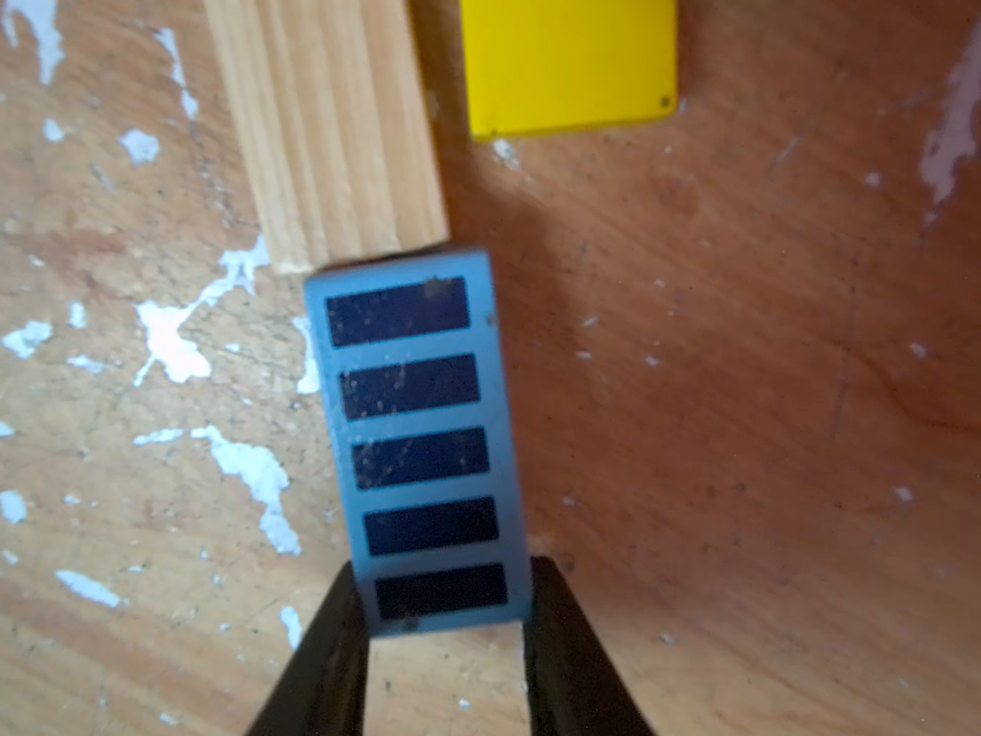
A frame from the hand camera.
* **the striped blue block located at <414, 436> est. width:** 2.9 centimetres
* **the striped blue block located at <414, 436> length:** 6.0 centimetres
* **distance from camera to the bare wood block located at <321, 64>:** 7.8 centimetres
